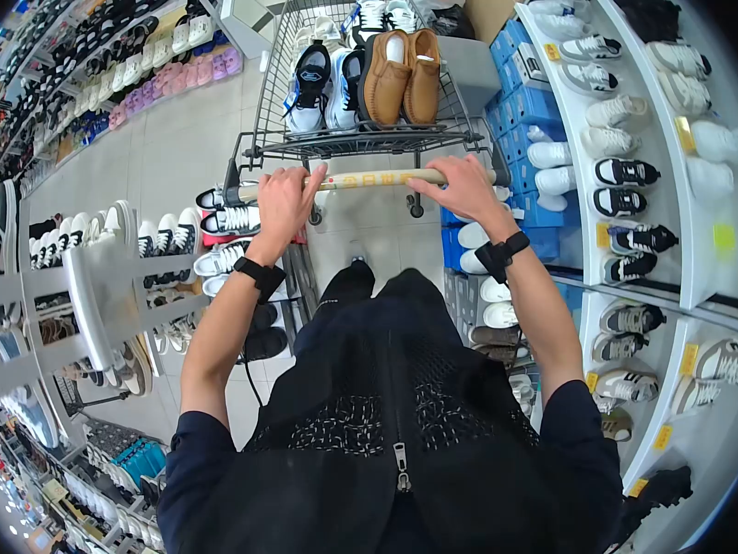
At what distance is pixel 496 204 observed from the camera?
39.8cm

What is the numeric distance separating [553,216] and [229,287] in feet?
4.076

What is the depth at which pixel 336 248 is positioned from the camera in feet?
4.737

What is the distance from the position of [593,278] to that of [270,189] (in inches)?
37.38

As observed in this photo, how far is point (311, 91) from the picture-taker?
0.569m

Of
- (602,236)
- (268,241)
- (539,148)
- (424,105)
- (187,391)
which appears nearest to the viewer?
(187,391)

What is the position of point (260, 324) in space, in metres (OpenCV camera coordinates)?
(-0.361, 0.160, 0.896)

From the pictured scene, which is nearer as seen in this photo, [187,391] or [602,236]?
[187,391]

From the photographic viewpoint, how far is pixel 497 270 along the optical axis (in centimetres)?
42.7

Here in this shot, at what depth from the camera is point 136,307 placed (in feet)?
1.954

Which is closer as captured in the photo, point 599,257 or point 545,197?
point 599,257

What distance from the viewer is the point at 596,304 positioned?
28.48 inches

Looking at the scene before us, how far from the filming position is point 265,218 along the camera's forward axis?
40.8 cm

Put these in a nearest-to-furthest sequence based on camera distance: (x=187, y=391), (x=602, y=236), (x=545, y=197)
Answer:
1. (x=187, y=391)
2. (x=602, y=236)
3. (x=545, y=197)

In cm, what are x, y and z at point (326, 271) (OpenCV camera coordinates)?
(-21.9, -2.6, 145.5)

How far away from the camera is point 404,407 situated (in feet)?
0.768

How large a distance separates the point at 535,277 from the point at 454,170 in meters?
0.201

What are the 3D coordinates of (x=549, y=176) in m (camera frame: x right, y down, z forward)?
(0.665, -0.362, 0.840)

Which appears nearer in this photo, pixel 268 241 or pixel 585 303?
pixel 268 241

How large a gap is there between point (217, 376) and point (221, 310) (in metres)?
0.095

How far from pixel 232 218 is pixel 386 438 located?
86.9 centimetres

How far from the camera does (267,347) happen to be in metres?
0.917

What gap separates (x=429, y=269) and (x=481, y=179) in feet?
3.598
